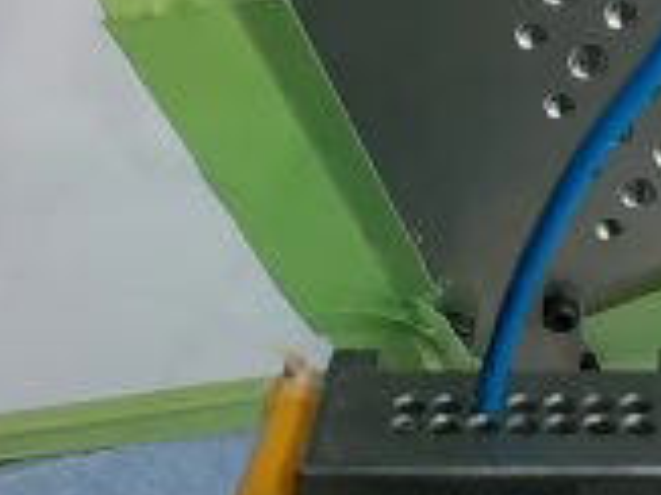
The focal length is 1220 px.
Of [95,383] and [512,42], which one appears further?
[95,383]

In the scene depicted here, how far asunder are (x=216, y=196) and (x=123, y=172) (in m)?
0.024

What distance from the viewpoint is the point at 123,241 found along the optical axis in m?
0.343

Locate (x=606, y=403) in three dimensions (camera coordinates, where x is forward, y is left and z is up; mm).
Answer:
(115, -26, -15)

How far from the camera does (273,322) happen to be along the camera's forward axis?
14.07 inches

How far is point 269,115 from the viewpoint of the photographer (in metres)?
0.296

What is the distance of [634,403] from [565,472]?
0.012 metres

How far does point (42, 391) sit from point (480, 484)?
31.7cm

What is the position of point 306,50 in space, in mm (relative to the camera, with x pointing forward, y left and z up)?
(279, 5, 44)

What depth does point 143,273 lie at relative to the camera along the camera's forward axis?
35.1 centimetres

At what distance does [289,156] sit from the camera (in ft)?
1.000

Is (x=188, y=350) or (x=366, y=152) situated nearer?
(x=366, y=152)

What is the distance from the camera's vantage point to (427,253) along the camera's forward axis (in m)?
0.320

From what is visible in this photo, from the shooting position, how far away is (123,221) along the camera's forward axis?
33.6 cm

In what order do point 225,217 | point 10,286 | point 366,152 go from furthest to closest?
1. point 10,286
2. point 225,217
3. point 366,152

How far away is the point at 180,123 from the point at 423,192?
0.061m

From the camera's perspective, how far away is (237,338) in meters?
0.367
